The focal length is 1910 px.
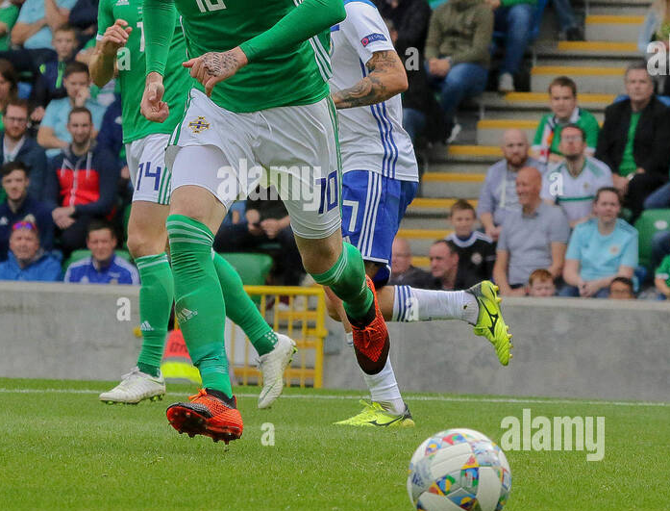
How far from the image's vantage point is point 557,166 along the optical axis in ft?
54.5

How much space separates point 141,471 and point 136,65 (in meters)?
4.54

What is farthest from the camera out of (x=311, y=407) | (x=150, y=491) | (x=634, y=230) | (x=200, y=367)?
(x=634, y=230)

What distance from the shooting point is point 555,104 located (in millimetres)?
16622

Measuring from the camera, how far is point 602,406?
1381 centimetres

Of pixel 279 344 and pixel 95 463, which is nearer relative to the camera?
pixel 95 463

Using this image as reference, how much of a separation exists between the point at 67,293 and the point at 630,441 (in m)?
6.75

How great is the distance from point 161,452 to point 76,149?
9.13 metres

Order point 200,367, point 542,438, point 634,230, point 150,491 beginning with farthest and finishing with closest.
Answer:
point 634,230, point 542,438, point 200,367, point 150,491

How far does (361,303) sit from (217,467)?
80.6 inches

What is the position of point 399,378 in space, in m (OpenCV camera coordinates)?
(0.53, 1.02, 15.78)

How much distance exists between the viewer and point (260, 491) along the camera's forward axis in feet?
23.0

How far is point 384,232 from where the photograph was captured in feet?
35.7

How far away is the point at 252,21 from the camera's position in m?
8.56

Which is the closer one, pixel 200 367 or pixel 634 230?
pixel 200 367

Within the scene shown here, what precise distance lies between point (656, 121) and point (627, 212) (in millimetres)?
829

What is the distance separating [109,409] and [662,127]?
6.84 m

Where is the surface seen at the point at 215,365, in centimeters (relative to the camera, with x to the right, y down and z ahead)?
(-51, 47, 810)

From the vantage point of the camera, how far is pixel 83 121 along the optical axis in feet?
55.9

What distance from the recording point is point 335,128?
8.86 m

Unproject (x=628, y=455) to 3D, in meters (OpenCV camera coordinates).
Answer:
(1.43, 0.97, 9.34)

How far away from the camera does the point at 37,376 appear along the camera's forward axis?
16.0 meters

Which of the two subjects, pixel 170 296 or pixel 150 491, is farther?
pixel 170 296
